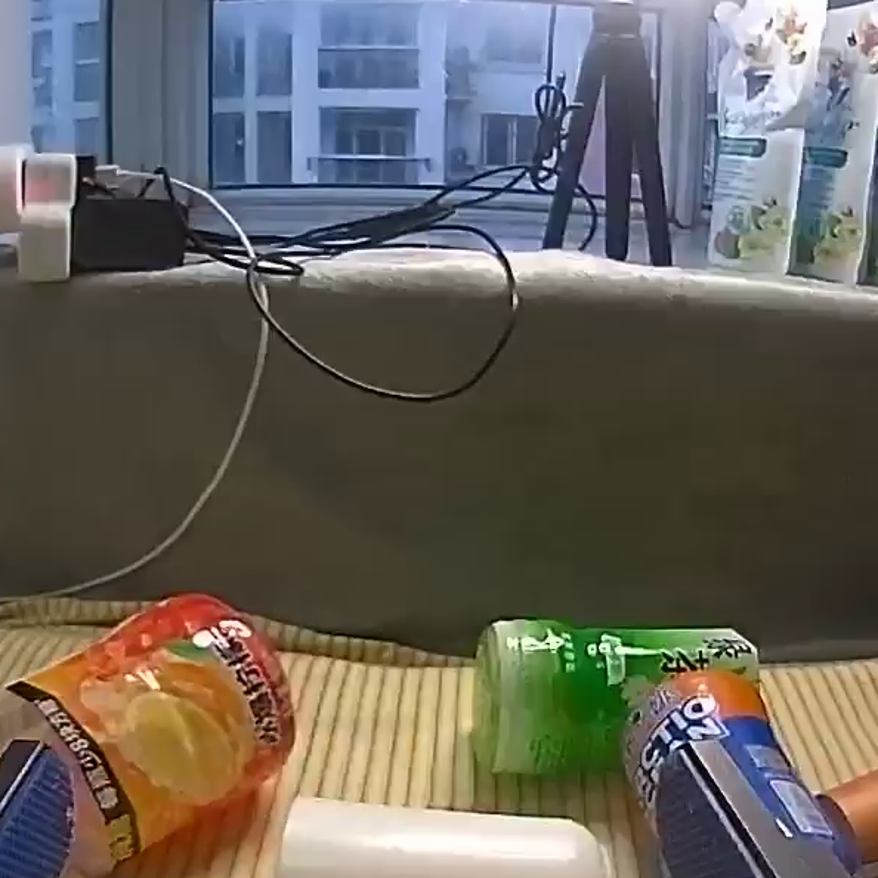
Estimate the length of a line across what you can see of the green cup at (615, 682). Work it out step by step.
Actual size ≈ 6.0 cm
Opposite edges: (615, 627), (615, 769)
Size in pixels = 769 − 627 = 142 px
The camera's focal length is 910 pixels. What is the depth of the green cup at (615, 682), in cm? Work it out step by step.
Distance = focal length × actual size / size in pixels = 910 × 6.0 / 142 = 38.5 cm
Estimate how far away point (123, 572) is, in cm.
52.8
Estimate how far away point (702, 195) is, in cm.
117.6
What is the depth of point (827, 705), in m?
0.422
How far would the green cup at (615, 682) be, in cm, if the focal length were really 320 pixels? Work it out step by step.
Distance = focal length × actual size / size in pixels = 320 × 6.0 / 142 = 13.5 cm
